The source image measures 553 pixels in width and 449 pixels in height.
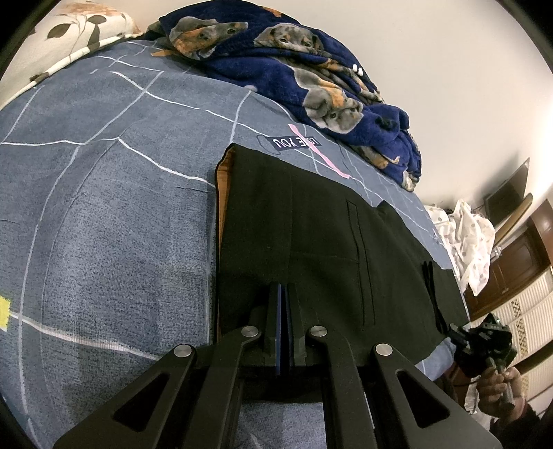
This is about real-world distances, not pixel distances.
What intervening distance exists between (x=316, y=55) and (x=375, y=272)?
1.197ft

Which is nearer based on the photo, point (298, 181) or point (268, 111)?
point (298, 181)

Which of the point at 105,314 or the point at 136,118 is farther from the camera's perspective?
the point at 136,118

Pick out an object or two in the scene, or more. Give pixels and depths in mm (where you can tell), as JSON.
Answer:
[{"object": "navy dog-print blanket", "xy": [311, 69], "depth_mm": 308}, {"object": "blue-grey bedsheet", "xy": [103, 207], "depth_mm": 80}, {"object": "floral pillow", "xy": [86, 27]}]

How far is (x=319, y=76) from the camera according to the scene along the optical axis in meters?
0.323

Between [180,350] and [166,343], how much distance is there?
21mm

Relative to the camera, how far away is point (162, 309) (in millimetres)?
86

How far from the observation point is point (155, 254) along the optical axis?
9.7 cm

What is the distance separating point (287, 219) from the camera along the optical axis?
0.148m

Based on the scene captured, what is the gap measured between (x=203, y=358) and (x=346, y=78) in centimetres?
49.6

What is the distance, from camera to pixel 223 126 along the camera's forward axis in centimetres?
20.4

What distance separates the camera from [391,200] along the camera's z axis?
1.350 ft

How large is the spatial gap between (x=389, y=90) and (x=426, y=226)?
0.433 meters

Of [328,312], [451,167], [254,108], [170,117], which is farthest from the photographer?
[451,167]

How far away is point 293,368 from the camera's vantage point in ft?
0.204

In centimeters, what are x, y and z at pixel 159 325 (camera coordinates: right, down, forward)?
(-5.4, 4.2, 8.0)

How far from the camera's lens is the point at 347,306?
14.4cm

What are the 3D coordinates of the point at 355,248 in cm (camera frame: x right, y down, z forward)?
(6.5, 1.2, 16.7)
